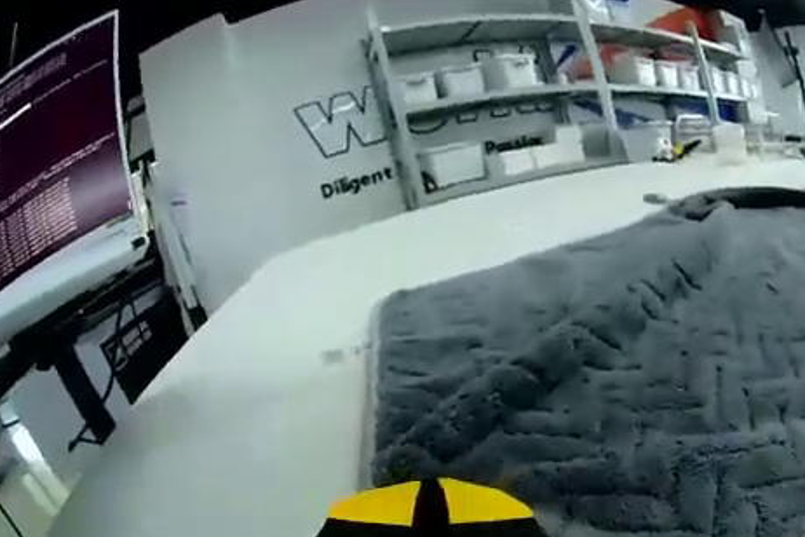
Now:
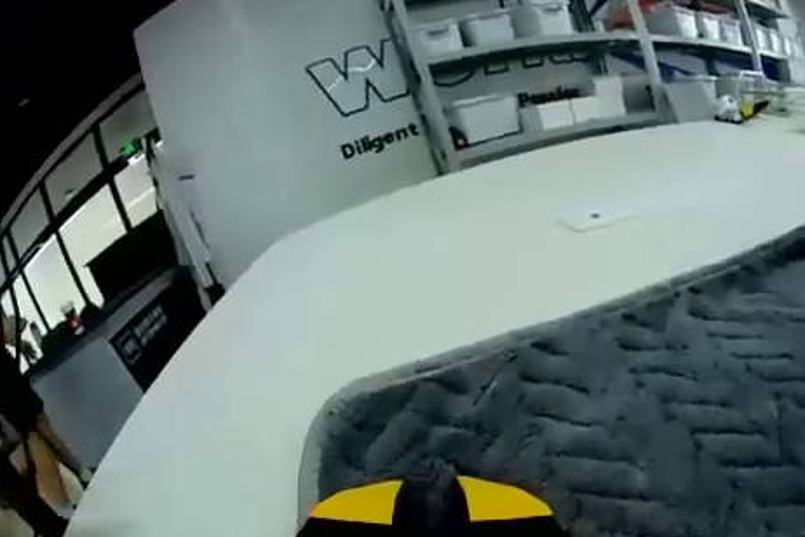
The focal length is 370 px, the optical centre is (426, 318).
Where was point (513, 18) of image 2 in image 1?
[483, 71]
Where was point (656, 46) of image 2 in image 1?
[614, 95]
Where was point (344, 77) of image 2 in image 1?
[328, 120]
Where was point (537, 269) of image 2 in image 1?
[469, 247]
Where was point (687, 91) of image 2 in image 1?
[641, 136]
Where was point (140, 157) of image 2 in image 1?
[136, 175]
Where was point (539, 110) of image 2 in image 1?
[503, 157]
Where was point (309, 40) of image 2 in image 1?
[298, 83]
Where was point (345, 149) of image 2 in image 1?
[325, 188]
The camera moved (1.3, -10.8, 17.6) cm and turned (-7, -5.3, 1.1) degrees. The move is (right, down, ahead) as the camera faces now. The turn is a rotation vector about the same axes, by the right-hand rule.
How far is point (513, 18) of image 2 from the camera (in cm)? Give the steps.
In image 1: (483, 71)
Lens distortion: too large to triangulate
Depth: about 162.0 cm
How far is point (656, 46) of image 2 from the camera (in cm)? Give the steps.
In image 1: (614, 95)
Lens distortion: too large to triangulate
Depth: about 205.4 cm
